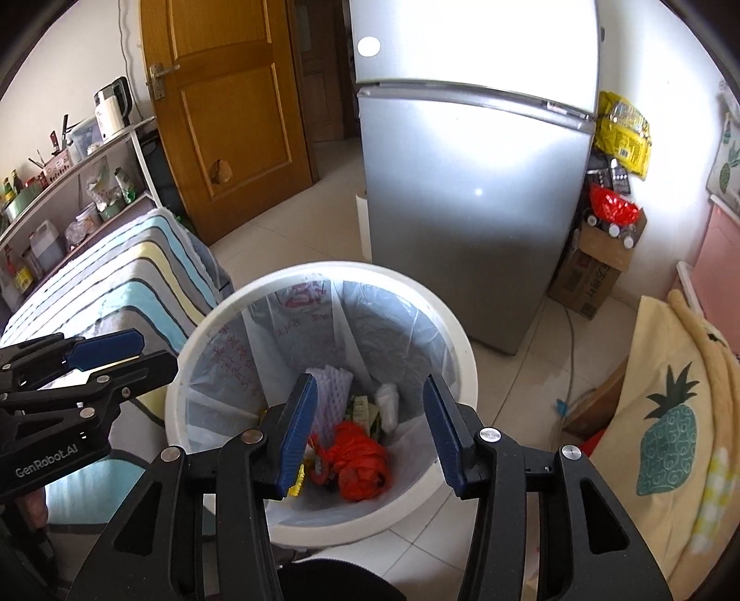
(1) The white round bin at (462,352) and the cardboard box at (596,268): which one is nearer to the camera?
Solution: the white round bin
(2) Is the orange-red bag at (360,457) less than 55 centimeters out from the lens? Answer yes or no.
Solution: yes
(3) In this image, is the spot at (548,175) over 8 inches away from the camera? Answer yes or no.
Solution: yes
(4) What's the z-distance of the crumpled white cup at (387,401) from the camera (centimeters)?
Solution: ~34.0 centimeters
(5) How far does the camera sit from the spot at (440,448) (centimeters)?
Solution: ~8.8 centimeters
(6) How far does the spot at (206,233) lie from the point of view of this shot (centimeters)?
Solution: ~120.6 centimeters
